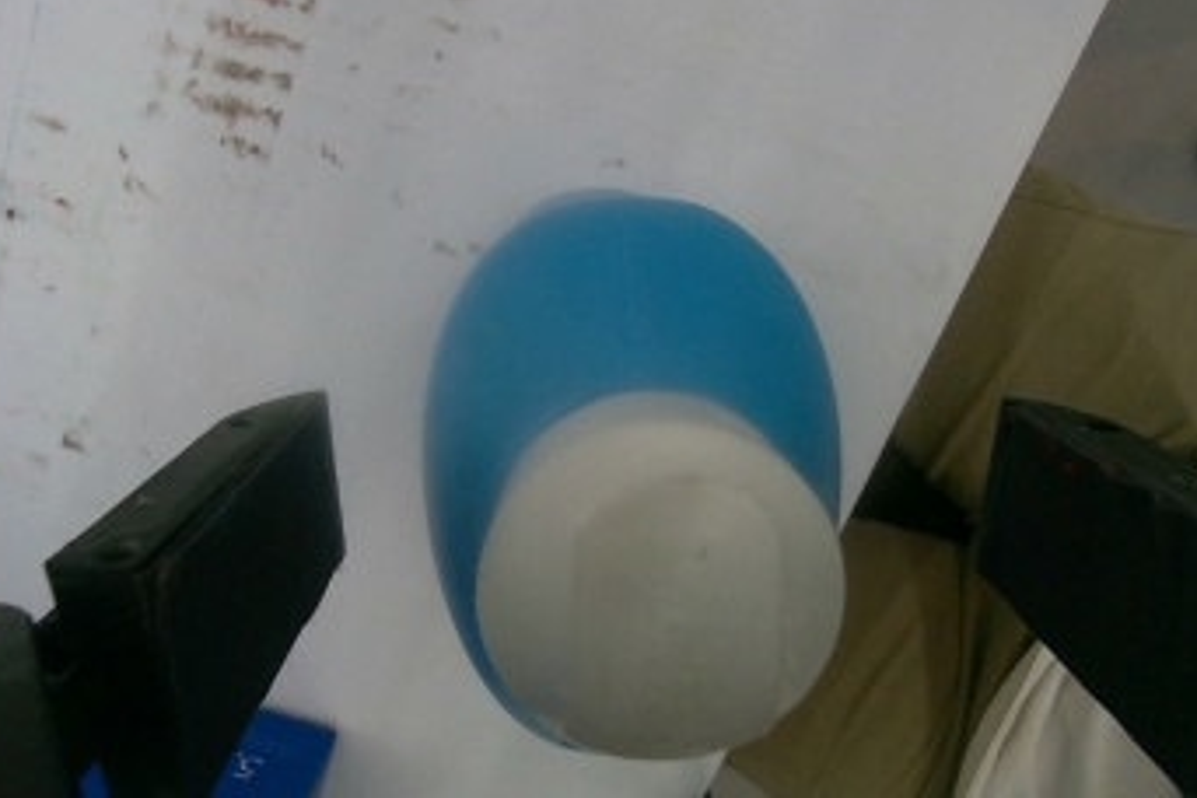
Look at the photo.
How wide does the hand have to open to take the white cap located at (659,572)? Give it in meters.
0.03 m
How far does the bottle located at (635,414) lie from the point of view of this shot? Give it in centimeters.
7 cm
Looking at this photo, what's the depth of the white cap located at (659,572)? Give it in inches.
2 in
